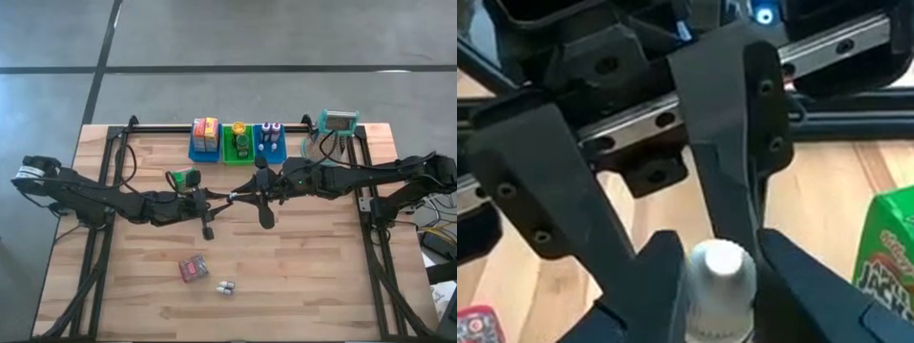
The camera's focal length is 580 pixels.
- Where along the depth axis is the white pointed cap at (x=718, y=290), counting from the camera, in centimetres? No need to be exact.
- 10 cm.
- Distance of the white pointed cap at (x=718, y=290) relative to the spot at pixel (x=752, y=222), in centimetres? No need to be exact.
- 4 cm.
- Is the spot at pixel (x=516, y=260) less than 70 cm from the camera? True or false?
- True.
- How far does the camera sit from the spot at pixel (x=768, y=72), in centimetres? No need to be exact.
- 16 cm.
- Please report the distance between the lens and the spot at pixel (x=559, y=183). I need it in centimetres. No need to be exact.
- 15 cm.
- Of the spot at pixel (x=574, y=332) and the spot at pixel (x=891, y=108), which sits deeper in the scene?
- The spot at pixel (x=891, y=108).
